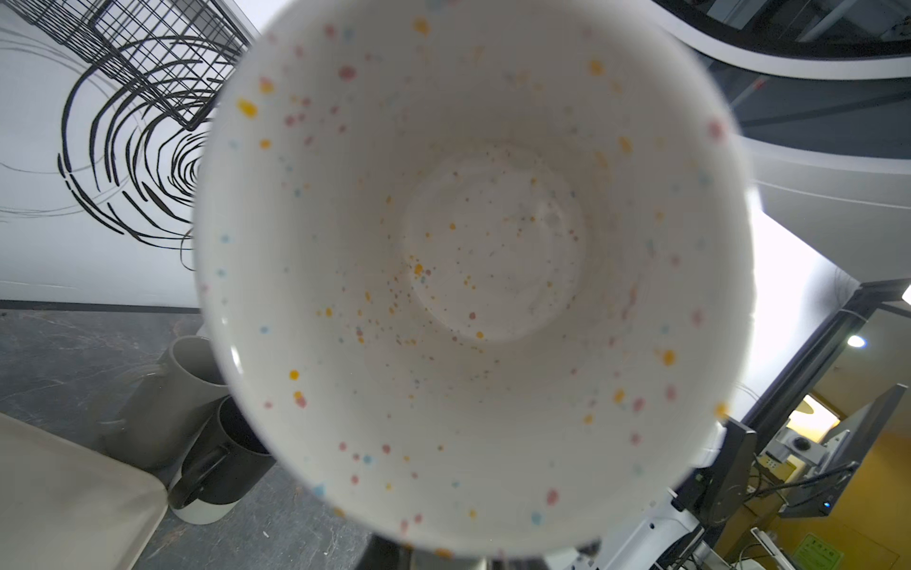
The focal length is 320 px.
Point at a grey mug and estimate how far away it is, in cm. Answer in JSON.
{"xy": [150, 432], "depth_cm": 33.2}
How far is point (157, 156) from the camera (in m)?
0.444
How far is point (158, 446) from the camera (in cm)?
33.9
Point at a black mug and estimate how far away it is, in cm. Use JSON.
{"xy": [226, 461], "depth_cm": 32.0}
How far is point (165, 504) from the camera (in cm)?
31.9
